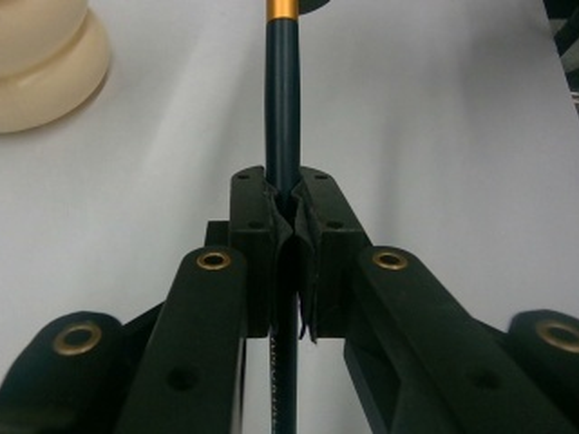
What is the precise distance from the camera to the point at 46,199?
17.7 cm

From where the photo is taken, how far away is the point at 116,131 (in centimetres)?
20.4

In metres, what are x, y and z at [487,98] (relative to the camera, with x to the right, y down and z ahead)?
(0.109, -0.066, 0.228)

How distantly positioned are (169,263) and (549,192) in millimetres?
177

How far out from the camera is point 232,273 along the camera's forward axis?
71 millimetres

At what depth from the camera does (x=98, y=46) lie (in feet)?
0.661

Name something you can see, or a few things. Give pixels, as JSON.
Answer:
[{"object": "pen", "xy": [283, 100]}]

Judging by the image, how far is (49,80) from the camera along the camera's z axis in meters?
0.178

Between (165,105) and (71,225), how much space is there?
3.40 inches

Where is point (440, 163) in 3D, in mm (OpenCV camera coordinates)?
(73, -26, 200)

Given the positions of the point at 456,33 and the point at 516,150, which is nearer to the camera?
the point at 516,150

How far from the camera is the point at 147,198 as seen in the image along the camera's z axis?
0.592 ft

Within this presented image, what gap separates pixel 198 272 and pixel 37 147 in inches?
6.99

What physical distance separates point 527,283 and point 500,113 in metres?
0.101

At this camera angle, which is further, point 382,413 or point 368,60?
point 368,60

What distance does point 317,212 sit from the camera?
84mm

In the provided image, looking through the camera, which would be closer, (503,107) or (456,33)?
(503,107)

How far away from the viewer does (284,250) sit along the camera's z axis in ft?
0.294
